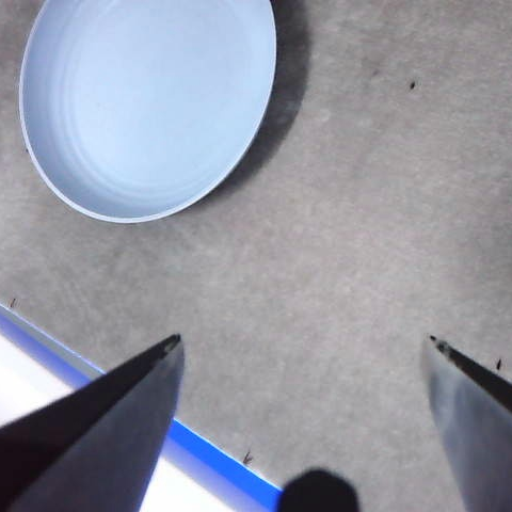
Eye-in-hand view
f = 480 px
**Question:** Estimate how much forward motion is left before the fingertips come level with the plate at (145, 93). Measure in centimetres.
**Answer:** Looks like 25.3 centimetres.

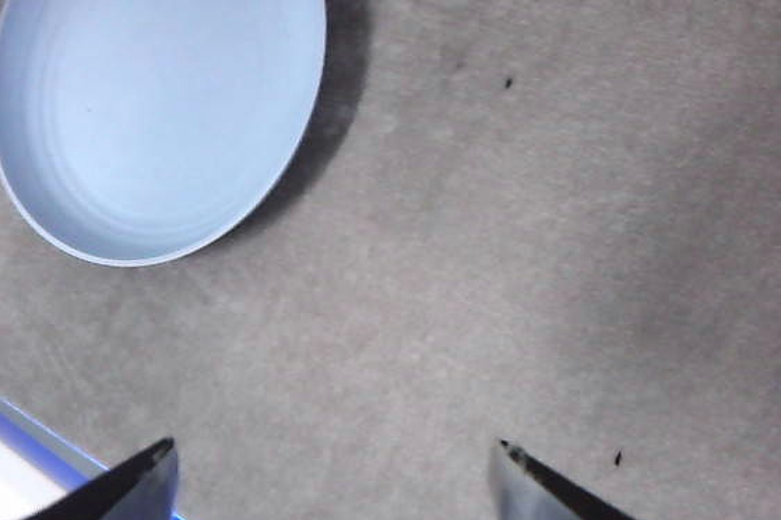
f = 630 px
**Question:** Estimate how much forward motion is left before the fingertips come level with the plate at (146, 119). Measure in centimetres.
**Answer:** Looks like 25.0 centimetres.

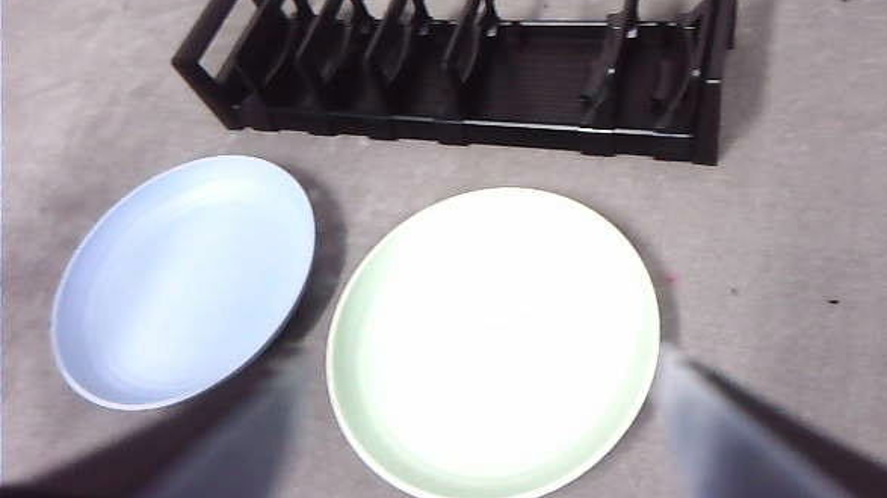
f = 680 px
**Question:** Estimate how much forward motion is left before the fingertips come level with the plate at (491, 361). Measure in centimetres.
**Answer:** Looks like 25.4 centimetres.

